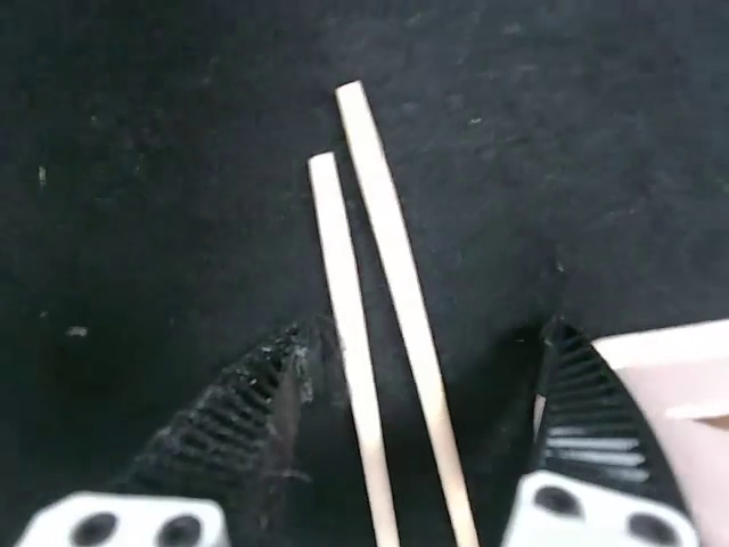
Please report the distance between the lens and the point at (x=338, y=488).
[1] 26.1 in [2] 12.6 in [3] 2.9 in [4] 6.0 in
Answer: 4
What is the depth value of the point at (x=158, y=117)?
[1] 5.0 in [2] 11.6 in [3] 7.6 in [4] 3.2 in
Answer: 1
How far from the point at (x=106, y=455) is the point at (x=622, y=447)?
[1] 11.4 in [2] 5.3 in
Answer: 2
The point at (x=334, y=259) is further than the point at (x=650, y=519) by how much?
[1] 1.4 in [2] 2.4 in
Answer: 2
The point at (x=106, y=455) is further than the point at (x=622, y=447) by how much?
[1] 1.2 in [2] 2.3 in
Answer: 2
